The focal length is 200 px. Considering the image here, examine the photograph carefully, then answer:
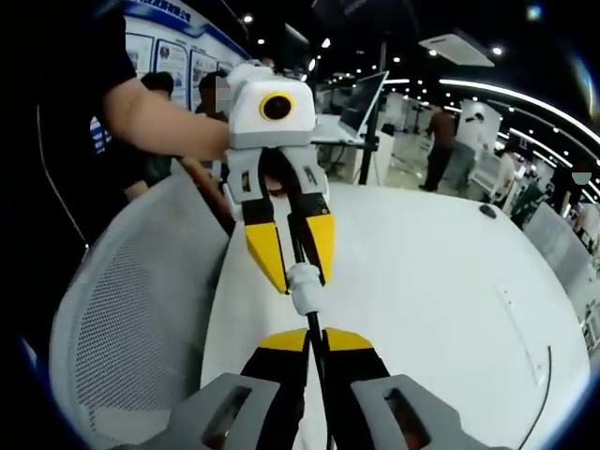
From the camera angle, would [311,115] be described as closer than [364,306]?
Yes

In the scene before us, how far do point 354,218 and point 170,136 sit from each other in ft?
1.360

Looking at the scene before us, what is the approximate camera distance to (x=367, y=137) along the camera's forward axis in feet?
2.150

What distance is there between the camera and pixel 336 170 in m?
2.604

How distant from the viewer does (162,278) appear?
0.682 ft

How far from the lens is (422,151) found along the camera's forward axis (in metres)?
3.911

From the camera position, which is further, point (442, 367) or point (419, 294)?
point (419, 294)

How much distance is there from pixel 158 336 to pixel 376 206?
1.805ft

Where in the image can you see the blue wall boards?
(188,61)

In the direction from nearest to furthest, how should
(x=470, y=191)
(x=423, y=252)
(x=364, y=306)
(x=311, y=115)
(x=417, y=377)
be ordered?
(x=311, y=115)
(x=417, y=377)
(x=364, y=306)
(x=423, y=252)
(x=470, y=191)

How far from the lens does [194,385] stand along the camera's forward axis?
0.172 metres

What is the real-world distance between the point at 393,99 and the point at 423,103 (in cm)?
85.6

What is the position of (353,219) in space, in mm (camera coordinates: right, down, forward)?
(110, -32, 463)

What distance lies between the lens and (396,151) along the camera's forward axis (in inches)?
166.11

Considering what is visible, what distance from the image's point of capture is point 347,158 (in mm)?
2355

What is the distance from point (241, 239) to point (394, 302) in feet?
0.991

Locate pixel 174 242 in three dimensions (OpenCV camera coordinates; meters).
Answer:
(-0.197, 0.013, 0.247)

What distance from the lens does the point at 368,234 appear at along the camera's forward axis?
42.0 centimetres
